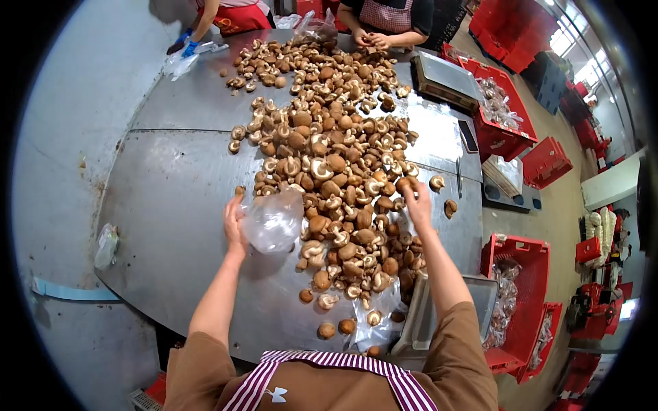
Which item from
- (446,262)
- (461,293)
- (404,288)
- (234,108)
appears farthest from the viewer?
(234,108)

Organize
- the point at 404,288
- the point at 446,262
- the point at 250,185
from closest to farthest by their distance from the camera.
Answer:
the point at 446,262, the point at 404,288, the point at 250,185

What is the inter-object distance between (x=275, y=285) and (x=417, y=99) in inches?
37.21

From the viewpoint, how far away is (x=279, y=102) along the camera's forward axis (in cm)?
75.6

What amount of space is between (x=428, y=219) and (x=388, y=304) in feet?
0.878

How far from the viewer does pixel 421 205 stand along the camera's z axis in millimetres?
514

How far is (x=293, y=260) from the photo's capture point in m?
0.612

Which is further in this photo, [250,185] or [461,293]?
[250,185]

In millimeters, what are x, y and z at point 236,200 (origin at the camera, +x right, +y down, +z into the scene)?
(-258, -12, 519)

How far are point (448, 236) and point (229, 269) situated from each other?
0.706 metres

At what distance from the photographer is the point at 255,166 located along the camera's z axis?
0.681m

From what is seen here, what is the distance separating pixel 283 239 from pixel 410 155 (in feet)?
1.830

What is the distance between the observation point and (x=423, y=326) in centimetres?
49.5

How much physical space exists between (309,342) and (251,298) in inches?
9.16

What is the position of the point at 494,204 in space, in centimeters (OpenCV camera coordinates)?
(152.5, -0.1, 157.8)

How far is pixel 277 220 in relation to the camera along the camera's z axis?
1.489ft

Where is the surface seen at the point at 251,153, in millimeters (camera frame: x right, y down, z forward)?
(-292, -182, 688)

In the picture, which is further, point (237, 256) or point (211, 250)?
point (211, 250)

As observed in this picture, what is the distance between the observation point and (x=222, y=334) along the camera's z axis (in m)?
0.322

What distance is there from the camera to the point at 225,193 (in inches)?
25.39

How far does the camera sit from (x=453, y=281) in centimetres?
38.0

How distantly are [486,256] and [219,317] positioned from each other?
3.015ft

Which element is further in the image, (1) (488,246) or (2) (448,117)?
(2) (448,117)
